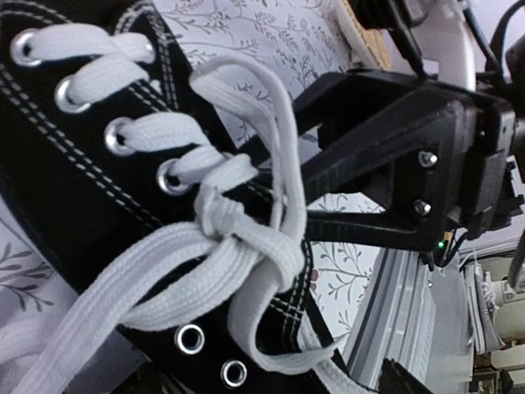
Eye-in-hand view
To center the gripper on the knot located at 219,214, go left or right?
left
to reach the shoe located at 107,159 do the jaws go right? (Y/N)
N
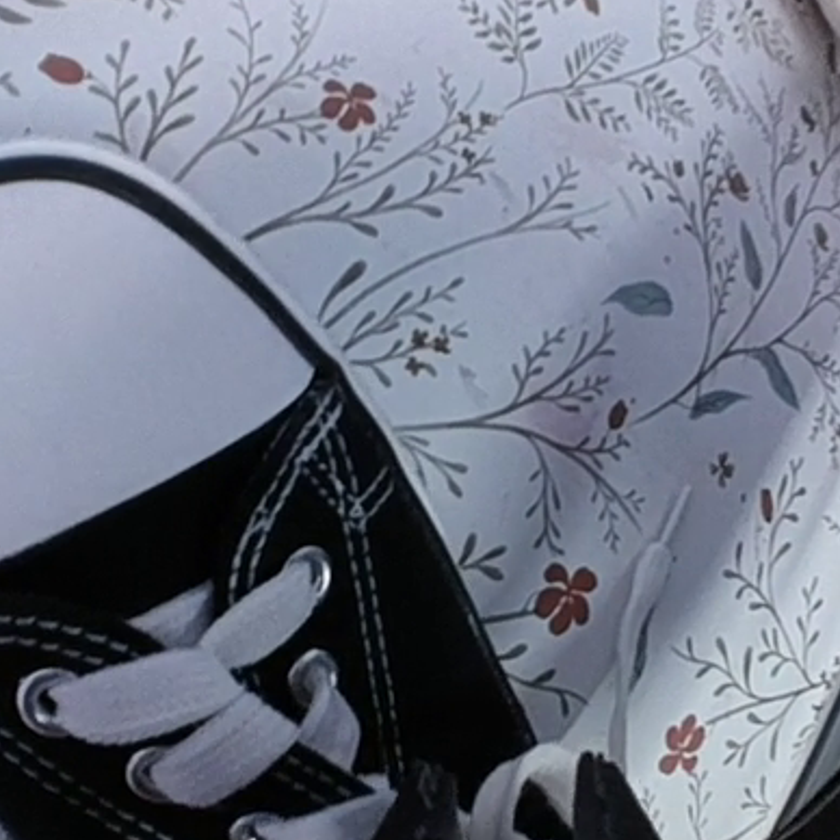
To center the gripper on the shoe, go left or right?
left
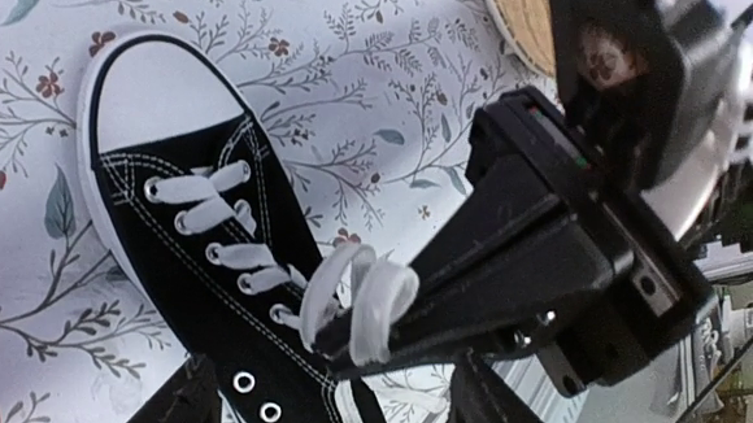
To center the gripper on the shoe located at 191,203, go left or right?
left
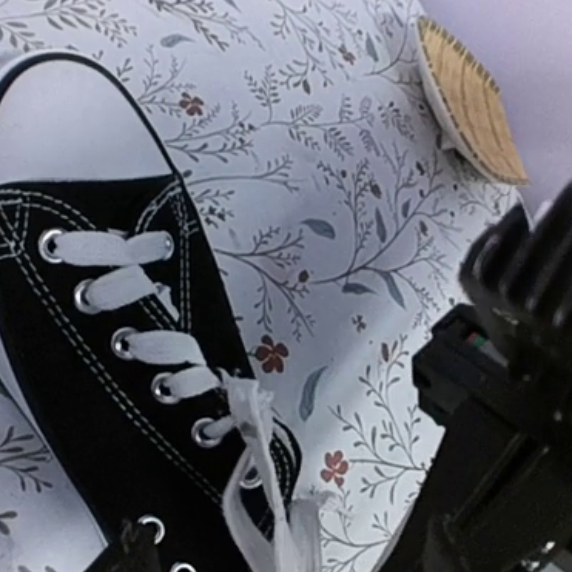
To center the gripper on the shoe located at 87,281, go left or right?
left
